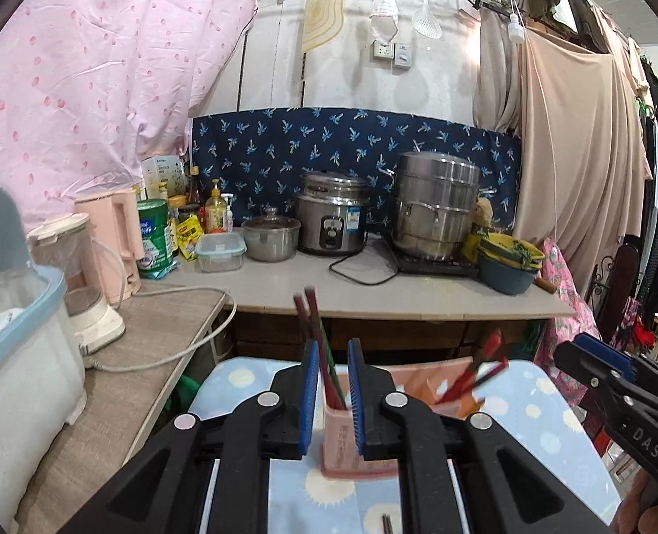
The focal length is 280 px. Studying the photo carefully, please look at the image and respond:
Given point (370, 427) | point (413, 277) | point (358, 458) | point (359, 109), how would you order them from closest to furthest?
point (370, 427)
point (358, 458)
point (413, 277)
point (359, 109)

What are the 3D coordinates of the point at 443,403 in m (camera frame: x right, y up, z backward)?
(0.116, -0.138, -0.237)

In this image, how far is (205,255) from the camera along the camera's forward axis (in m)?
0.712

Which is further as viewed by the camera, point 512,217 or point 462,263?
point 512,217

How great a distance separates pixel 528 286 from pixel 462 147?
2.141 ft

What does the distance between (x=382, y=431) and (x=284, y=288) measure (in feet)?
2.096

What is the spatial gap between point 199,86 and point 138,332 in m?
0.988

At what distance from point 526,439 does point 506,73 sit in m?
1.372

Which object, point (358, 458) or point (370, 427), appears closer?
point (370, 427)

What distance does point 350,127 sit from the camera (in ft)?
3.268

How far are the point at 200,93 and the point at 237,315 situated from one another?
0.924 metres

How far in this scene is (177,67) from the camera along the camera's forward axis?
67.7 centimetres

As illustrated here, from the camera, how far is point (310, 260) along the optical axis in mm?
882

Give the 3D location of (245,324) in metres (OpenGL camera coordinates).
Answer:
(-0.239, -0.164, -0.750)

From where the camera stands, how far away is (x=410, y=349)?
31.00 inches

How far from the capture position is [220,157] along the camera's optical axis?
106.3cm

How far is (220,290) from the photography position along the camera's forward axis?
1.955 feet

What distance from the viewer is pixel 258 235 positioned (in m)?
0.808

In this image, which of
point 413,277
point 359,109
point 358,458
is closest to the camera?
point 358,458

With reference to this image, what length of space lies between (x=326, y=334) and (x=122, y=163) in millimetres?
812

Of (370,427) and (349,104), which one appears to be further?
(349,104)

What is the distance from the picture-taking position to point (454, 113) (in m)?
1.067

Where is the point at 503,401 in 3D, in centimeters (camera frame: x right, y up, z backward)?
(31.7, -24.2, -38.3)
